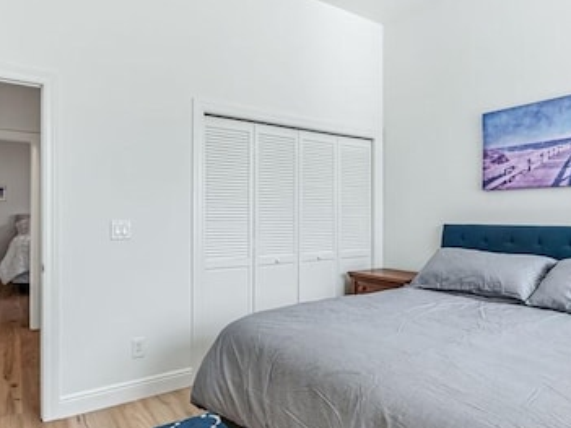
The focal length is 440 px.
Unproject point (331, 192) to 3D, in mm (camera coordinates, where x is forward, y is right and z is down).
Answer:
(3797, 400, -181)

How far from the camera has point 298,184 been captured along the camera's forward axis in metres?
3.59

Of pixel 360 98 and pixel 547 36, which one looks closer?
pixel 547 36

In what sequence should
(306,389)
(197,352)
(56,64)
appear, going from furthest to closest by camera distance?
(197,352)
(56,64)
(306,389)

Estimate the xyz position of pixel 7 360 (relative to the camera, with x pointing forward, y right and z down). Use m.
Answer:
(3.55, -2.14, 1.13)

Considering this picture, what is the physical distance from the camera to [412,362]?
150cm

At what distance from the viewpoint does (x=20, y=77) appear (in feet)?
8.27

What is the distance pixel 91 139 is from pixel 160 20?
3.03ft

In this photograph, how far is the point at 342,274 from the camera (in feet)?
12.7

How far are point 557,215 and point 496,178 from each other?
48 cm

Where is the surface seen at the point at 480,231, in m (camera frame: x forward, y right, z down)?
(3.16, 1.42, 0.13)

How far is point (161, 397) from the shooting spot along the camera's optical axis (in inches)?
114

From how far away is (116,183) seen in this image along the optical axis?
9.17 ft

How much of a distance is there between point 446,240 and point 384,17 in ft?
6.78

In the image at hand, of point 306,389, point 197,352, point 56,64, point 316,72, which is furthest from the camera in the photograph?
point 316,72

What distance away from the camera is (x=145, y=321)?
2.90 m

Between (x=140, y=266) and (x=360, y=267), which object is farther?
(x=360, y=267)

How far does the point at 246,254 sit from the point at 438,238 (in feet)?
5.09

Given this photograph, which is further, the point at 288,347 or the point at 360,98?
the point at 360,98

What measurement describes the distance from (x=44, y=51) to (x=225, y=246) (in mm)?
1625

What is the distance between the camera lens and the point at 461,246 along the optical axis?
10.7 ft

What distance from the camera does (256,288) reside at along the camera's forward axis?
3.40m

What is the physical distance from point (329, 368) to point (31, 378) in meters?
2.60
